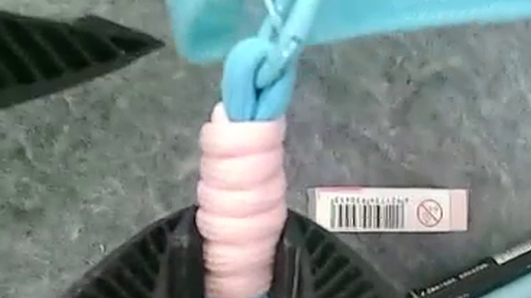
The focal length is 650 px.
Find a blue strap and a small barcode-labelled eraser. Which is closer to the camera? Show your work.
Blue strap: at (248, 75), depth ≈ 11.8 cm
Small barcode-labelled eraser: at (388, 210), depth ≈ 24.3 cm
Compare the depths: 11.8 < 24.3
Closer to the camera: blue strap
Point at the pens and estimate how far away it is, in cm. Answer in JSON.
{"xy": [515, 272], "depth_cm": 25.3}
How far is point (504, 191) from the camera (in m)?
0.262
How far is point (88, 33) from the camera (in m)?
0.113
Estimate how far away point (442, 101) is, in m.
0.263
